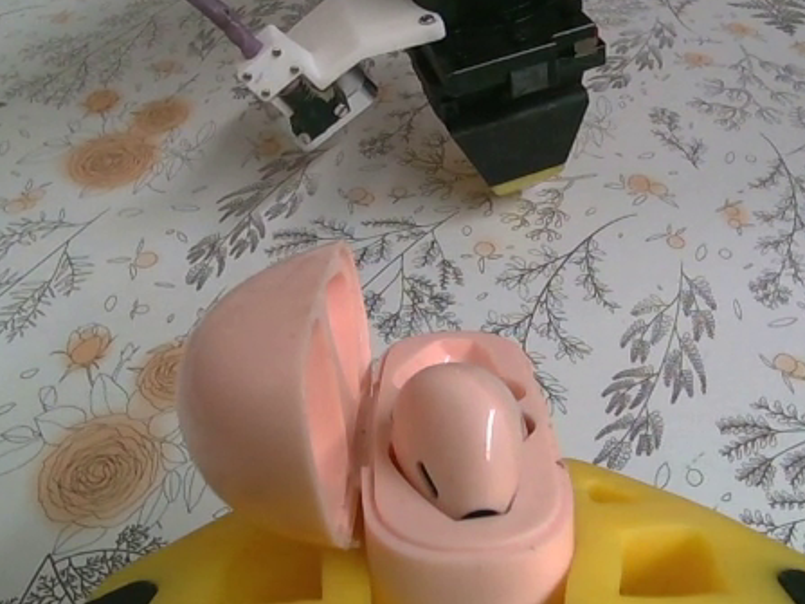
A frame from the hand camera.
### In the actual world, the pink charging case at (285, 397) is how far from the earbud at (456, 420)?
1.6 centimetres

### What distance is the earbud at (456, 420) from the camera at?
6.3 centimetres

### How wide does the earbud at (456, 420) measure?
1.2 centimetres

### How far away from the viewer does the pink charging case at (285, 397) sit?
5.7 centimetres

